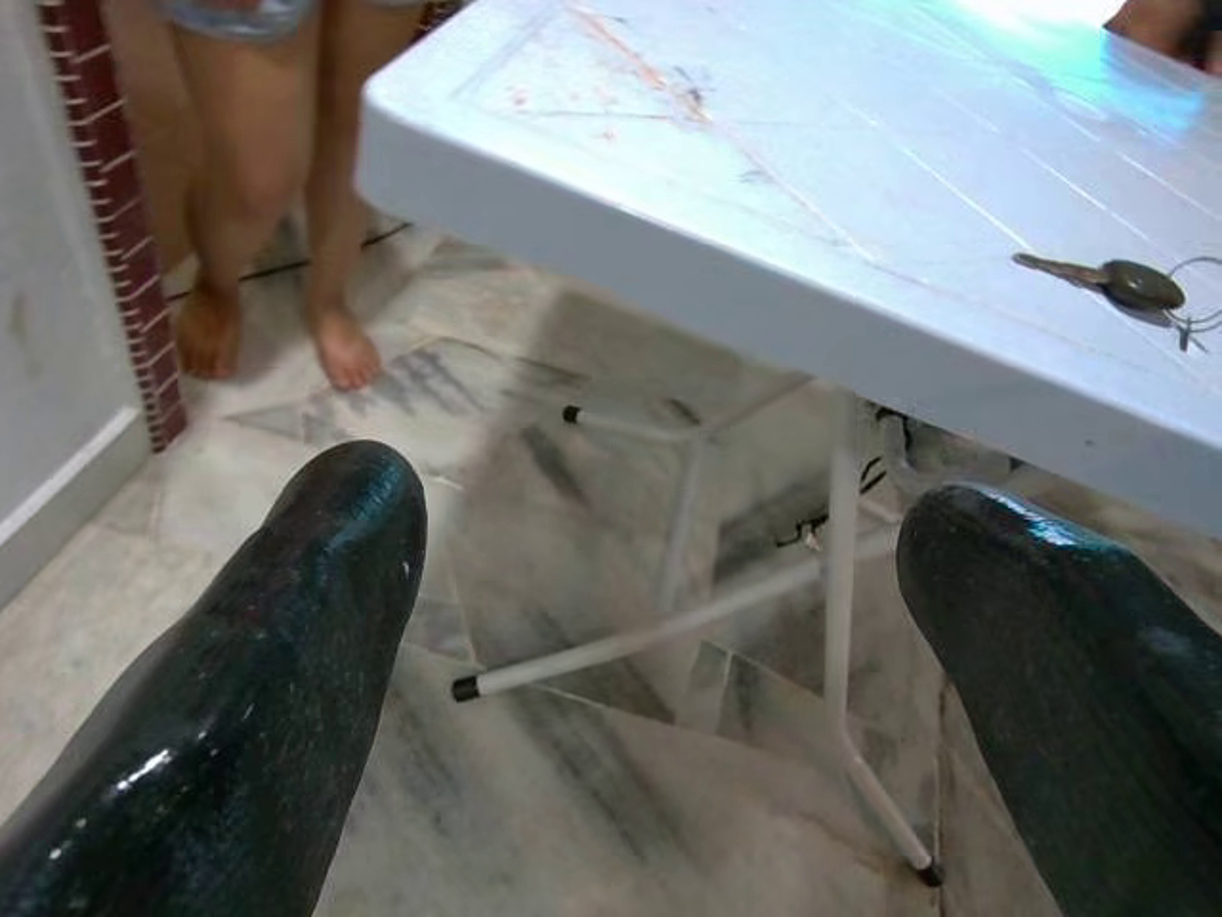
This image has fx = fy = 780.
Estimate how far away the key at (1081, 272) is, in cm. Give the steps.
Physical size ≈ 8.6 cm
Opposite edges: (1014, 256), (1184, 298)
Size in the image = sqrt((1184 - 1014)^2 + (298 - 256)^2) = 175 px
Distance from the camera = focal length * physical size / size in the image = 780 * 8.6 / 175 = 38.3 cm
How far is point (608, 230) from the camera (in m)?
0.298
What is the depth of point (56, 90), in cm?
65.3
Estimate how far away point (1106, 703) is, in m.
0.066
